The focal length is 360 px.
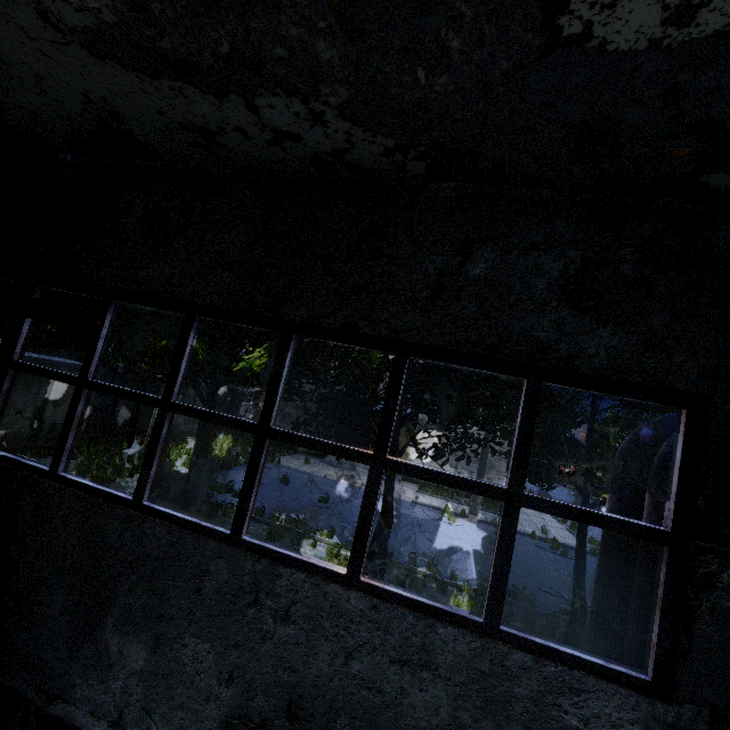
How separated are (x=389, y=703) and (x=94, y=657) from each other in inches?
127

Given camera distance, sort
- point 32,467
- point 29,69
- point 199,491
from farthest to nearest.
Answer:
point 199,491 > point 32,467 > point 29,69

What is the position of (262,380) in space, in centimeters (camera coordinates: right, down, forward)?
(-224, 34, 801)

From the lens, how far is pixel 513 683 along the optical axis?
3.12 meters

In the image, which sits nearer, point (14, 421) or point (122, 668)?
point (122, 668)

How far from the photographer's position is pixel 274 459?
21.4 metres

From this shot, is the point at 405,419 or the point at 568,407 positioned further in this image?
the point at 405,419

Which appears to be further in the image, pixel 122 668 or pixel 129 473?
pixel 129 473

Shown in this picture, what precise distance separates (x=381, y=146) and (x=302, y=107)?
0.81 meters

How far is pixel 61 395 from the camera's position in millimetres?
14633

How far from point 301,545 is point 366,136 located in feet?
35.2

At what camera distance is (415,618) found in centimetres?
335

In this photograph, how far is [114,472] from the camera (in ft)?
40.4

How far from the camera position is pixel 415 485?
24.9 metres

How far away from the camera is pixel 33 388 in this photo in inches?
536

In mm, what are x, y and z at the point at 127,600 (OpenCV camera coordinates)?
(-2594, 2569, 3980)

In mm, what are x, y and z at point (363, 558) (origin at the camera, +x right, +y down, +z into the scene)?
(-17, 1892, 3572)

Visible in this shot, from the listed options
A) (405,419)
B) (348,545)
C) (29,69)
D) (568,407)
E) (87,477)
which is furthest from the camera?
(87,477)

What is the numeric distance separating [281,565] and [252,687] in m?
1.15

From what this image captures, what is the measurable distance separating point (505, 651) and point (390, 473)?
639cm

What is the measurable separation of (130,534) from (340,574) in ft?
8.03

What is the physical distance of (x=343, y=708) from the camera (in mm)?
3361

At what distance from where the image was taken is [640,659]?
375 cm
